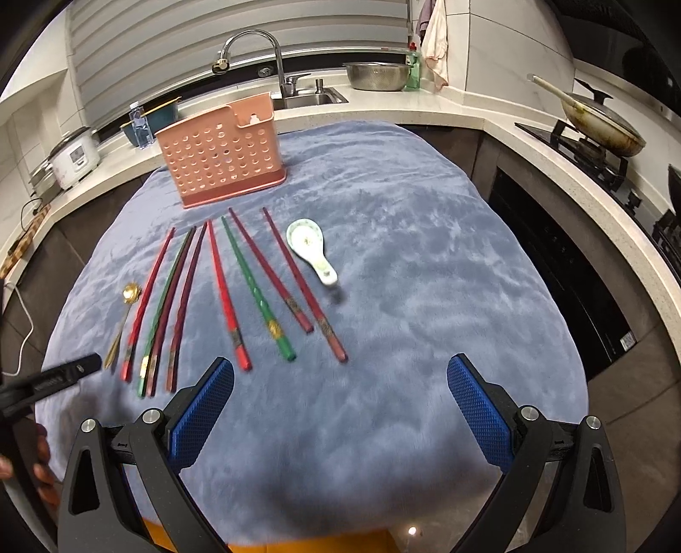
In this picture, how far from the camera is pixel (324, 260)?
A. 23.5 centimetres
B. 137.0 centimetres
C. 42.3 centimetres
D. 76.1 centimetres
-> A
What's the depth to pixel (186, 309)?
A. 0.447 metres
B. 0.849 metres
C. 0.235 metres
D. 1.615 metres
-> C
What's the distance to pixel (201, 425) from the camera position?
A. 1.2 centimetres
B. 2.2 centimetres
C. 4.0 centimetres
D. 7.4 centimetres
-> D
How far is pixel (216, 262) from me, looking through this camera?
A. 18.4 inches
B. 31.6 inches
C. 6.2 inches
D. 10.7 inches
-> D
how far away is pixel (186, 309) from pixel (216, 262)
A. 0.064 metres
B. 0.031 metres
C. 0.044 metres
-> A
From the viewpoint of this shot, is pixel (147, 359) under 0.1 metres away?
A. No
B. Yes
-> A
